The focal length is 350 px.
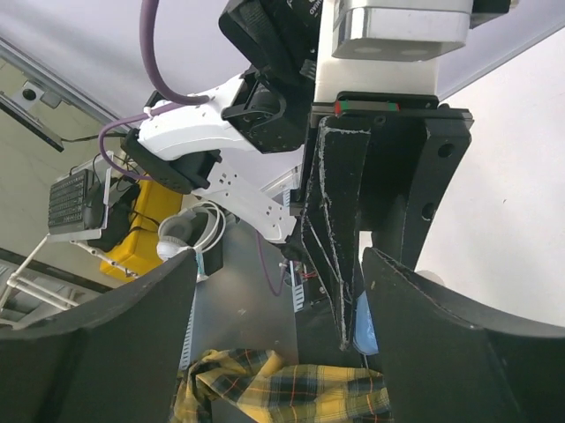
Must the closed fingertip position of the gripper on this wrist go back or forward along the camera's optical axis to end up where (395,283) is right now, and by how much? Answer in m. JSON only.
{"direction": "back", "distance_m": 0.042}

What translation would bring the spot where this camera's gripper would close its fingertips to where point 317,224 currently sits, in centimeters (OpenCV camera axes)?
(2.1, -1.3, 5.4)

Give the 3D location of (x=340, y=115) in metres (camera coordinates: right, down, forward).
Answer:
(0.026, -0.046, 0.158)

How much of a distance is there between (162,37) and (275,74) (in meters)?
0.54

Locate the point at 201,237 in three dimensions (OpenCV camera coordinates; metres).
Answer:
(-0.233, 0.061, 0.981)

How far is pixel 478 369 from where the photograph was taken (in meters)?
0.06

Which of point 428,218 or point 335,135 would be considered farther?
point 428,218

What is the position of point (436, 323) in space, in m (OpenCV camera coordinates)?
(0.035, 0.025, 0.079)

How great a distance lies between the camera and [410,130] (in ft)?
0.54

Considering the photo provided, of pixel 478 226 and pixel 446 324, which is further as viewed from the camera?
pixel 478 226

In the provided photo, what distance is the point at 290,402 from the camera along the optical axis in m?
0.55

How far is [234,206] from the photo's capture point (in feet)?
1.86

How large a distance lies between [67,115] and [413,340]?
7.253 ft

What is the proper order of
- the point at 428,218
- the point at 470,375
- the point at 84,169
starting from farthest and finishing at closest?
the point at 84,169 > the point at 428,218 > the point at 470,375

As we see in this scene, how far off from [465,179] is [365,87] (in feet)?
1.79

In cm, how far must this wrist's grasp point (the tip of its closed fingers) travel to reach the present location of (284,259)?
67.8

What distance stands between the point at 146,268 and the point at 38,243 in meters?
0.71

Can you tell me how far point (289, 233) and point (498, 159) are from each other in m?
0.39

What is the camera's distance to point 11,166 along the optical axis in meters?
2.17

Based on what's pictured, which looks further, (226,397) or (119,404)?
(226,397)

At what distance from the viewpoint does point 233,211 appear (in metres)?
0.58

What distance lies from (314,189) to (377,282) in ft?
0.25

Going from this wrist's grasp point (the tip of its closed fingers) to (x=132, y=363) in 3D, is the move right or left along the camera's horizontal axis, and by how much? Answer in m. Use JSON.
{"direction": "left", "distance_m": 0.037}

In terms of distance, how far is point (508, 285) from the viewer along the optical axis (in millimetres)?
498

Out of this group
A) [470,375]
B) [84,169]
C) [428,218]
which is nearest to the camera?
[470,375]

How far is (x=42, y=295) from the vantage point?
230.6 cm

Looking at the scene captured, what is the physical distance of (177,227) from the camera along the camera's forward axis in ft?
3.50
